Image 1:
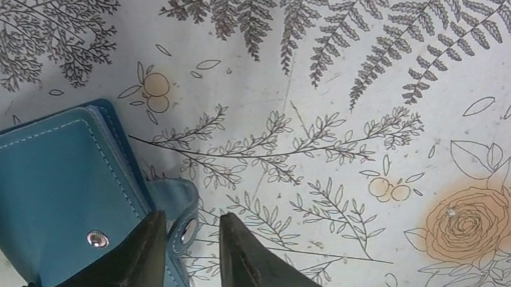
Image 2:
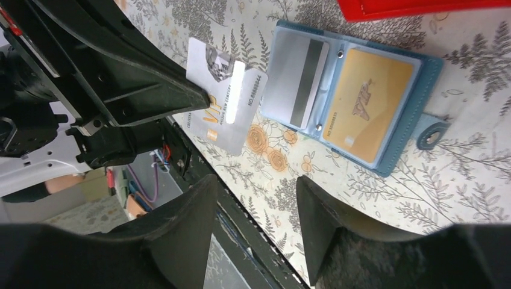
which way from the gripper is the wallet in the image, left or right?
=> right
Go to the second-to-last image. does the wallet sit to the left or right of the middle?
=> left
